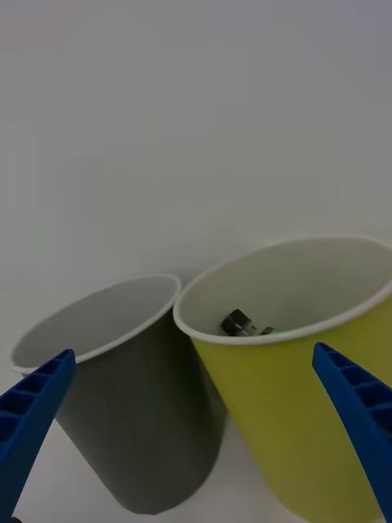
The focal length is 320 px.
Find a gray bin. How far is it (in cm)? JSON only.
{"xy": [138, 400], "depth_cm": 31.3}
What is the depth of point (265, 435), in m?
0.275
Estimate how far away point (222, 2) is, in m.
0.292
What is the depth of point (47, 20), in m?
0.363
